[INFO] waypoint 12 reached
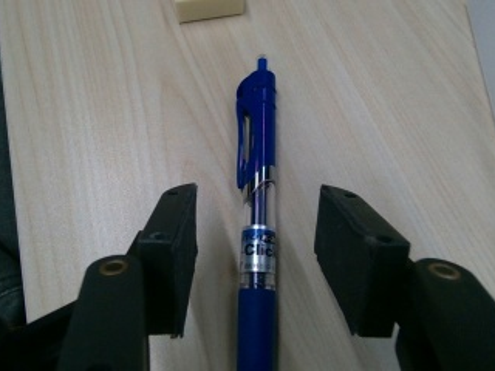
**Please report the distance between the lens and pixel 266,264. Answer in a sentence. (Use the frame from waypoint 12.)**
The estimated depth of pixel 266,264 from the camera is 109 mm.

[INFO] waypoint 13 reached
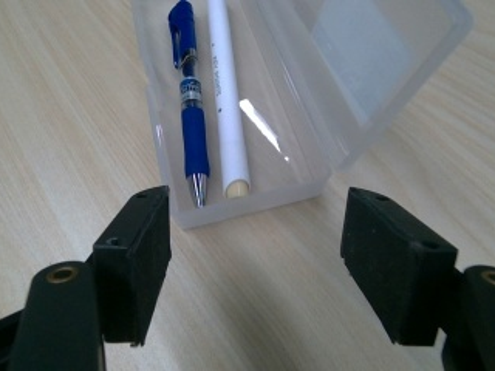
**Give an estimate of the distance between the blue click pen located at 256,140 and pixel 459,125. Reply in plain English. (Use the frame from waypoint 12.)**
Straight-line distance, the blue click pen located at 256,140 to pixel 459,125: 87 mm.

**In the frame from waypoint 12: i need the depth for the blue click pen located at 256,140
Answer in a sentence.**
The range from the camera to the blue click pen located at 256,140 is 126 mm.

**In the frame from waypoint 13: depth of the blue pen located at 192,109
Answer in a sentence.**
The blue pen located at 192,109 lies at roughly 168 mm from the camera.

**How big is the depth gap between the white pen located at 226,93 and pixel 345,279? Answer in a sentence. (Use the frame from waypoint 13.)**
The distance from the camera to the white pen located at 226,93 exceeds that to pixel 345,279 by 28 mm.

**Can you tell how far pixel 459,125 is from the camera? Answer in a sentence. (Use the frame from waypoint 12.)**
From where the picture was taken, pixel 459,125 is about 144 mm away.

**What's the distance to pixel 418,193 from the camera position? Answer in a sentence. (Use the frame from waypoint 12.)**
The distance between the camera and pixel 418,193 comes out to 132 mm.

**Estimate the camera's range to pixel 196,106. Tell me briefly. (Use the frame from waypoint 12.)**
Looking through the camera, pixel 196,106 is about 142 mm away.

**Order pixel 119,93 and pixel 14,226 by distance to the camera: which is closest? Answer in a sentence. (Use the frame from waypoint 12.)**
Of pixel 119,93 and pixel 14,226, the one in front from the camera's view is pixel 119,93.

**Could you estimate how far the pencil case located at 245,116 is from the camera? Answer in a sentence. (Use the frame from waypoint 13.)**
The camera depth at the pencil case located at 245,116 is 182 mm.

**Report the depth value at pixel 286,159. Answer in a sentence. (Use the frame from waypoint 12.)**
From where the picture was taken, pixel 286,159 is about 134 mm away.

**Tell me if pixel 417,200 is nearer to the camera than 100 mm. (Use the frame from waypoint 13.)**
nope

